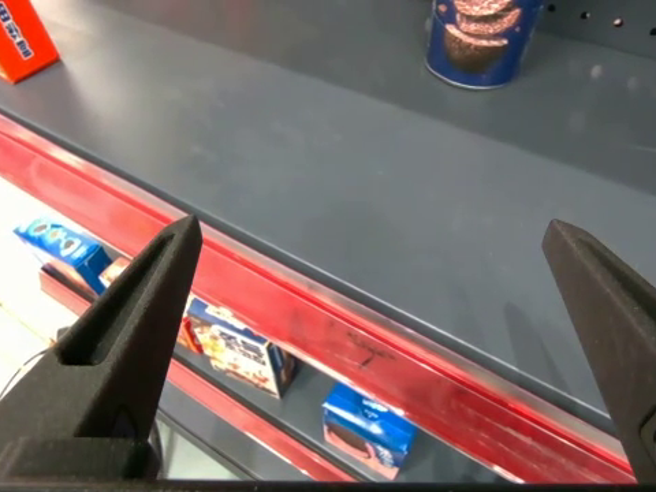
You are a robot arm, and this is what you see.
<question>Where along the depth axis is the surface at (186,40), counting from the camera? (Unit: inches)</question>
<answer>roughly 12.8 in</answer>
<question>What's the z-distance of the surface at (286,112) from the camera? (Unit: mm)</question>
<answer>roughly 272 mm</answer>
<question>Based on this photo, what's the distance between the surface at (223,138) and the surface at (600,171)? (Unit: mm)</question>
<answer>roughly 208 mm</answer>
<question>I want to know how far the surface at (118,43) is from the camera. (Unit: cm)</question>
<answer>roughly 32.3 cm</answer>
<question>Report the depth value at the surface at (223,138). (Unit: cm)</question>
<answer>roughly 26.0 cm</answer>
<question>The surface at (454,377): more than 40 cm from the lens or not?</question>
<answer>no</answer>
